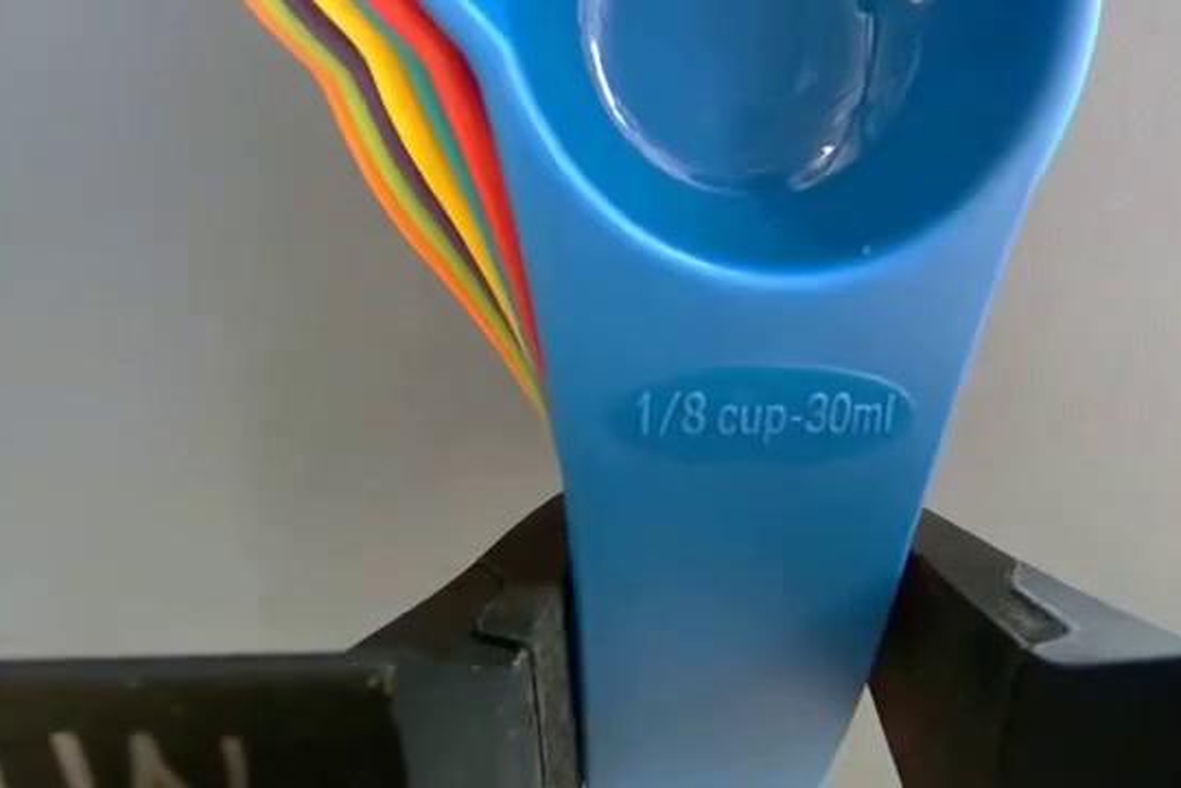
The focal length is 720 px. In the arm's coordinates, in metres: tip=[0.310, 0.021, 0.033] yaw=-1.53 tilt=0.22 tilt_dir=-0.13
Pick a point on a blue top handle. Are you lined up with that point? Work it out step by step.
Blue top handle: at (722, 550)
Where the gripper would land: (742, 516)
Error right in the image ≈ -0.007 m
Error up in the image ≈ 0.008 m (measured parallel to the ground, though from here the point appears below the landing spot)
Image right, in the arm's axes = (cos(yaw), sin(yaw)) = (cos(-1.53), sin(-1.53)) = (0.041, -0.999)
Image up, in the arm's axes = (-sin(yaw), cos(yaw)) = (0.999, 0.041)
Move = error right · image right + error up · image up = -0.007 · (0.041, -0.999) + 0.008 · (0.999, 0.041) = (0.008, 0.007) m
Target = tip + move = (0.310, 0.021) + (0.008, 0.007) = (0.318, 0.028) m
Length of the move = √(0.008² + 0.007²) = 0.011 m
Lined up (within 0.02 m)? 0.011 < 0.02, so yes
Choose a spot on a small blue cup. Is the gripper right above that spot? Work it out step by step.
Small blue cup: at (810, 90)
Where the gripper would land: (742, 516)
Error right in the image ≈ 0.002 m
Error up in the image ≈ 0.054 m
Image right, in the arm's axes = (cos(yaw), sin(yaw)) = (cos(-1.53), sin(-1.53)) = (0.041, -0.999)
Image up, in the arm's axes = (-sin(yaw), cos(yaw)) = (0.999, 0.041)
Move = error right · image right + error up · image up = 0.002 · (0.041, -0.999) + 0.054 · (0.999, 0.041) = (0.054, 0.000) m
Target = tip + move = (0.310, 0.021) + (0.054, 0.000) = (0.364, 0.021) m
Length of the move = √(0.054² + 0.000²) = 0.054 m
Lined up (within 0.02 m)? 0.054 ≥ 0.02, so no
